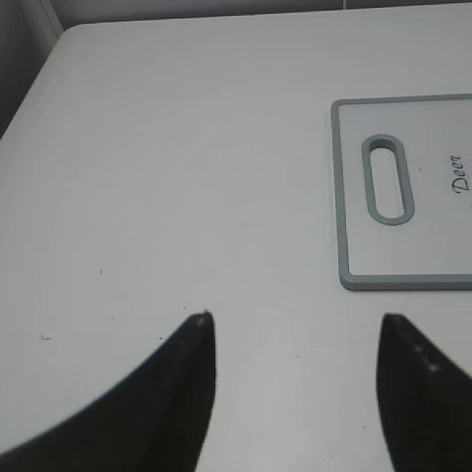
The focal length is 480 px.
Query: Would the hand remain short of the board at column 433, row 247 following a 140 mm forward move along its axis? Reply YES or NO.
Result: YES.
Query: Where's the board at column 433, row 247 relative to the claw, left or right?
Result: Right.
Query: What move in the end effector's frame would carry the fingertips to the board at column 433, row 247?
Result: Right by 114 mm / down by 84 mm / forward by 260 mm.
